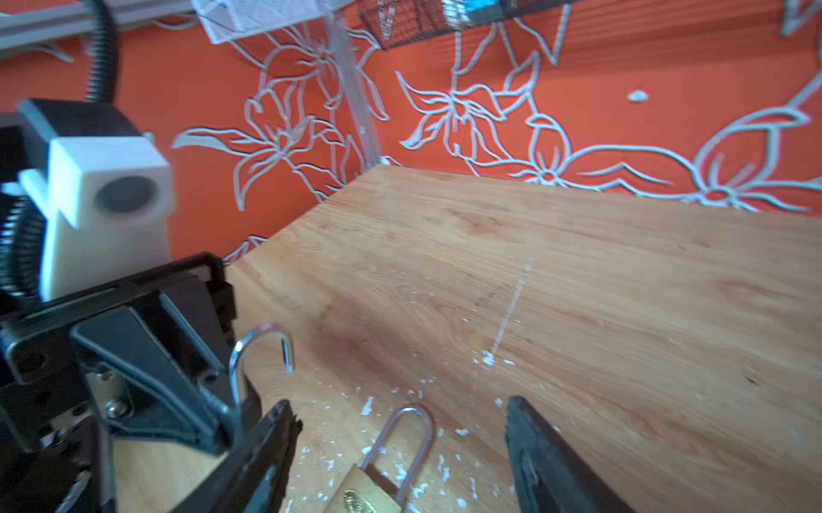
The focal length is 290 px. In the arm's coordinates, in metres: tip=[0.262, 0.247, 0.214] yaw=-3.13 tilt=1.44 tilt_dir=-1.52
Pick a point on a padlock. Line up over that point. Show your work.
Padlock: at (361, 496)
Going straight down, the gripper lands: below the image
Gap right in the image ≈ -0.083 m
Gap up in the image ≈ 0.038 m
Image right, in the arm's axes = (cos(yaw), sin(yaw)) = (cos(-3.13), sin(-3.13)) = (-1.000, -0.012)
Image up, in the arm's axes = (-sin(yaw), cos(yaw)) = (0.012, -1.000)
Move = gap right · image right + gap up · image up = -0.083 · (-1.000, -0.012) + 0.038 · (0.012, -1.000) = (0.083, -0.037) m
New position = tip + move = (0.262, 0.247) + (0.083, -0.037) = (0.345, 0.210) m
Length of the move = √(0.083² + (-0.037)²) = 0.091 m
Lined up before moving (within 0.02 m)? 0.091 ≥ 0.02, so no
